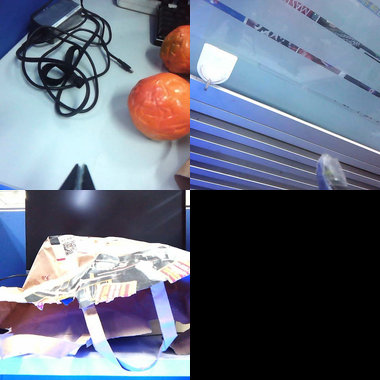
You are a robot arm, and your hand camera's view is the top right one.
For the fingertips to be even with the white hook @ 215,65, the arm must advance twenty-three centimetres.
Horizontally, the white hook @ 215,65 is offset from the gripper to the left.
